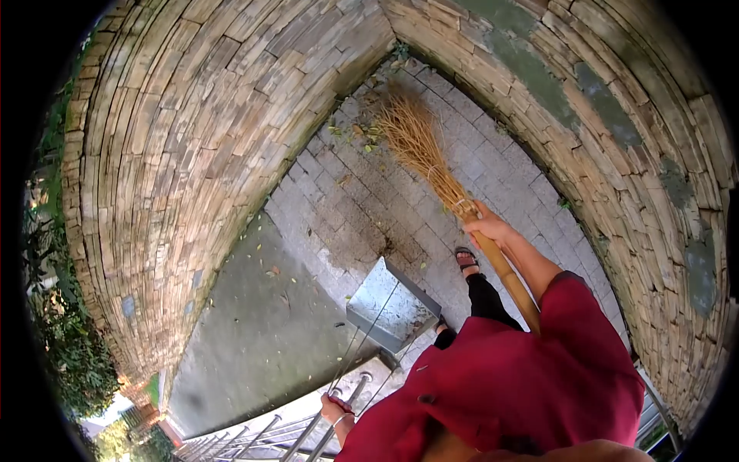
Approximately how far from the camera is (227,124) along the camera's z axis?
0.709 metres

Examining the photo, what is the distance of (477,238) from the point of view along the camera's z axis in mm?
465

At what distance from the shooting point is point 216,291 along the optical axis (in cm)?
164.1

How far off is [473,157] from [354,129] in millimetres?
627

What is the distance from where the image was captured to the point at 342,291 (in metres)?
1.343

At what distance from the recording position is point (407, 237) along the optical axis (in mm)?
1184

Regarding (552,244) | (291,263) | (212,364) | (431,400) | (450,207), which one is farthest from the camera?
(212,364)

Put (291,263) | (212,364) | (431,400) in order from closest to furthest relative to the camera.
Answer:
1. (431,400)
2. (291,263)
3. (212,364)

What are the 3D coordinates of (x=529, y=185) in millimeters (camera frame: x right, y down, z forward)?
(680, -269, 947)

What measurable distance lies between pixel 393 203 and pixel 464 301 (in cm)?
61.5

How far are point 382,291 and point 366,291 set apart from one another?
74mm

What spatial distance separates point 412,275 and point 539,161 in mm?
857

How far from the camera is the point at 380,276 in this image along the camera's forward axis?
97.2cm

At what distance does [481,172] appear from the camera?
3.318ft

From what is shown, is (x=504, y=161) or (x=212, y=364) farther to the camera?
(x=212, y=364)

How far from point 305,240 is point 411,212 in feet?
2.129

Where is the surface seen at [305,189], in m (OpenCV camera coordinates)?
(-0.461, -0.307, 1.294)

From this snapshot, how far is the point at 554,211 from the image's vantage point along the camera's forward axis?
3.024ft

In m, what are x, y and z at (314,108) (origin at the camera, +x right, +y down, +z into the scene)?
(-0.356, -0.680, 1.028)

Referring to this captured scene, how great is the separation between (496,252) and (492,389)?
11.36 inches

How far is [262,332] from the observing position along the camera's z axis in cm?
155.4

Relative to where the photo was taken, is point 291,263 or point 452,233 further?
point 291,263

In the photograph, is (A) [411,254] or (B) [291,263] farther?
(B) [291,263]
